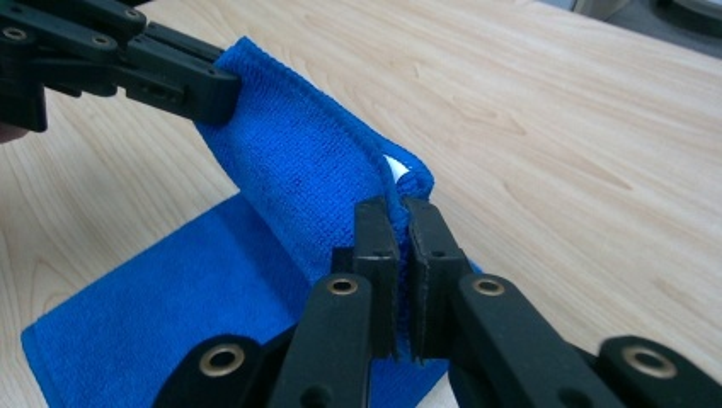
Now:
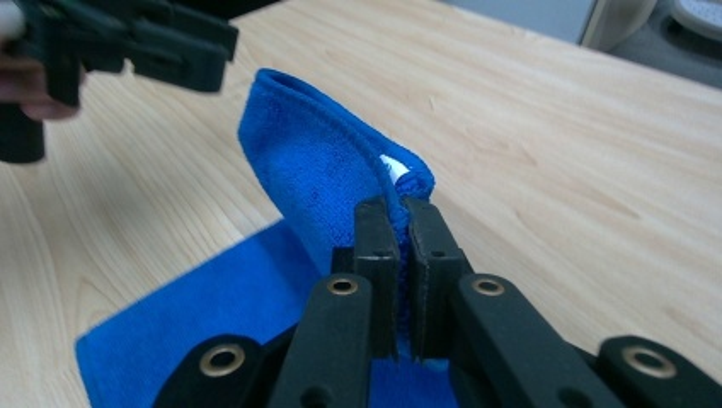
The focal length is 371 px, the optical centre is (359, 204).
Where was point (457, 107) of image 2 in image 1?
[443, 75]
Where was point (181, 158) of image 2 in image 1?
[148, 129]
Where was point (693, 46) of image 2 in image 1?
[682, 21]
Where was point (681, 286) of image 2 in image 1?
[672, 258]
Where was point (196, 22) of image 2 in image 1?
moved
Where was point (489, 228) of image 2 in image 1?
[476, 200]
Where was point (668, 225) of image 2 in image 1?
[659, 195]
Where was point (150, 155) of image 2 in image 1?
[114, 126]
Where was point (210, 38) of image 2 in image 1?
moved
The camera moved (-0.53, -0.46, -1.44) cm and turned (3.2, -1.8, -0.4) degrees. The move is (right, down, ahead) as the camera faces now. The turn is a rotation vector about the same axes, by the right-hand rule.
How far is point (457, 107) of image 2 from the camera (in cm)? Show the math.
In image 1: (443, 75)
Lens distortion: small
Without the rotation = (443, 75) rotated by (-3.2, 1.8, 0.4) degrees = (455, 98)
Disparity in y = 98 − 107 = -9 px, too small to triangulate
Estimated depth ≈ 32.1 cm
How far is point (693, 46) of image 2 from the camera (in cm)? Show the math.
In image 1: (682, 21)
Lens distortion: small
Without the rotation = (682, 21) rotated by (-3.2, 1.8, 0.4) degrees = (696, 44)
Disparity in x = 696 − 693 = 3 px, too small to triangulate
Estimated depth ≈ 142.6 cm
